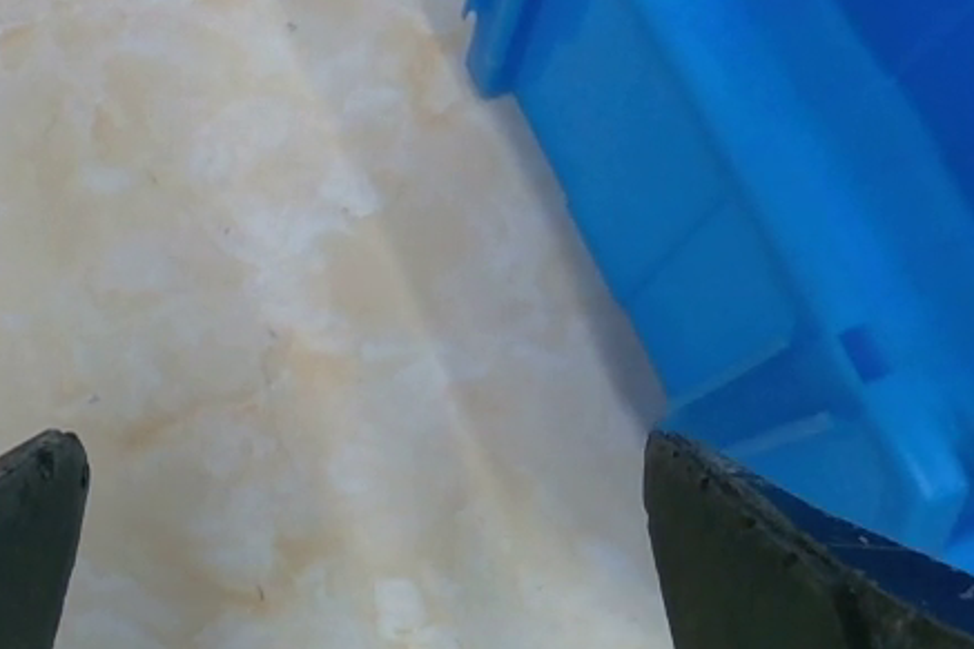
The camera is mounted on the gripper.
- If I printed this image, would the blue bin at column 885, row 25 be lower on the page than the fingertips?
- no
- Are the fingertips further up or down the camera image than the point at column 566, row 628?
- up
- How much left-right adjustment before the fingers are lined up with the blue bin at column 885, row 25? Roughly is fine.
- right 18 cm
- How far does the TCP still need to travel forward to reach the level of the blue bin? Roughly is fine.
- 21 cm
